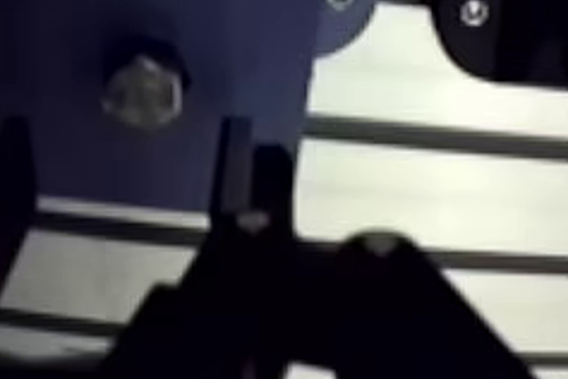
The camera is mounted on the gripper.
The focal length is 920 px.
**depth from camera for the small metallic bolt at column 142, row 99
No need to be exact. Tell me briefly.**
Depth: 20 centimeters.

